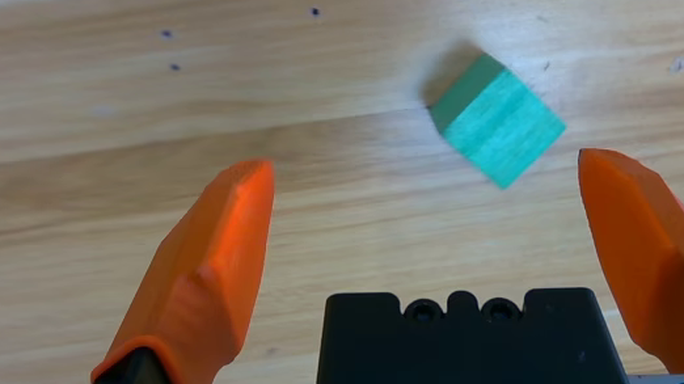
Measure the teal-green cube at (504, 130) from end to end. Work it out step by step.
Physical span ≈ 5.1 cm
Opposite edges: (456, 82), (534, 160)
Span in the image = √((534 − 456)² + (160 − 82)²) = 110 px
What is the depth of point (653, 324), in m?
0.104
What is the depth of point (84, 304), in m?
0.280
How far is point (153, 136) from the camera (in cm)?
25.3
